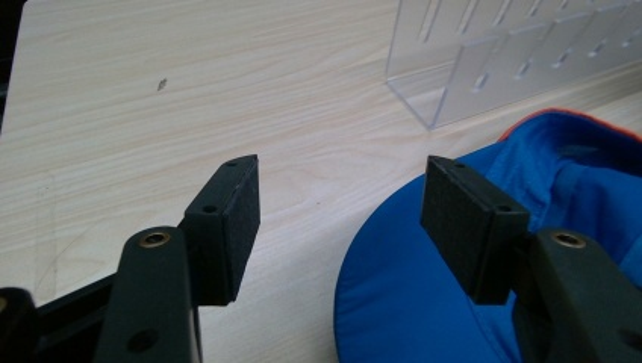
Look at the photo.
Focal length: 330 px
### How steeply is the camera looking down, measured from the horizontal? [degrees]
53

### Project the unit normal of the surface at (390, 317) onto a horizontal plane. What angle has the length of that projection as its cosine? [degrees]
61

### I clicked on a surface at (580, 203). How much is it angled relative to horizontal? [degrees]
66

